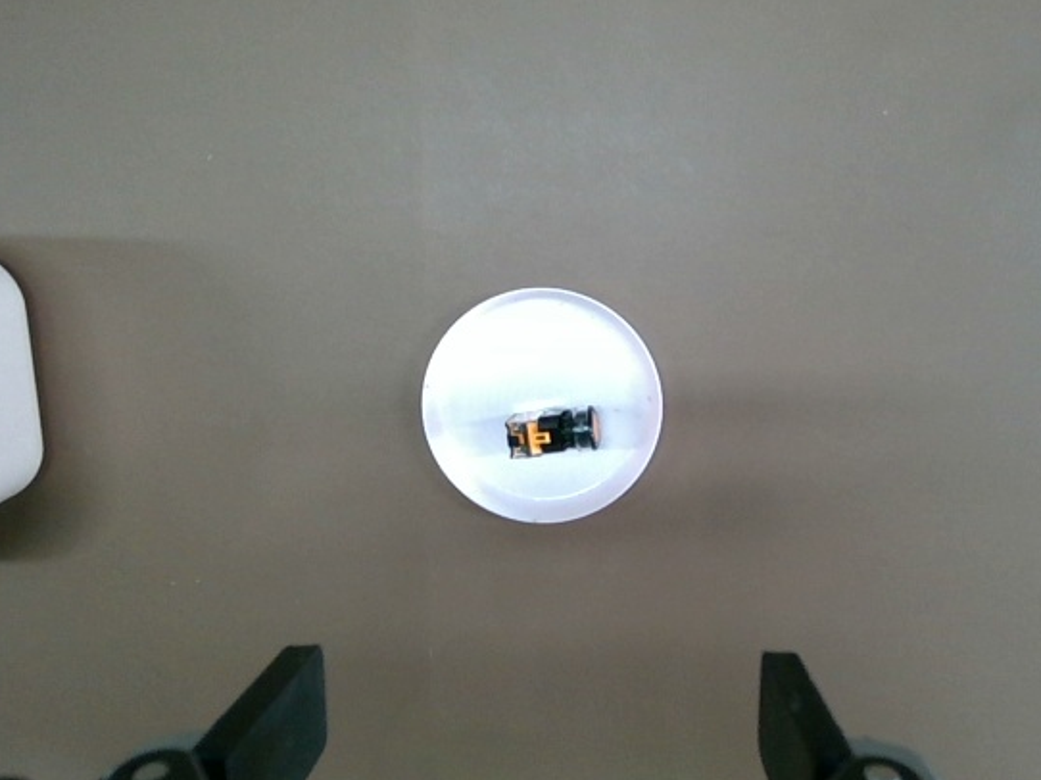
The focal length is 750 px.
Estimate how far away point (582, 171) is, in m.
0.563
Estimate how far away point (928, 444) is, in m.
0.605
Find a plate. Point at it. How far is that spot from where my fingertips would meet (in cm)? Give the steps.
Where the fingertips would meet: at (549, 669), depth: about 16.4 cm
Plate: at (536, 348), depth: about 58.6 cm
Ahead = object depth - fingertip depth = 58.6 - 16.4 = 42.2 cm
Right of the fingertips: about -3.7 cm
Down from the fingertips: about -9.9 cm
Total distance = sqrt(ahead^2 + right^2 + down^2) = sqrt(42.2^2 + (-3.7)^2 + (-9.9)^2) = 43.5 cm
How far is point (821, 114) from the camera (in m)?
0.558
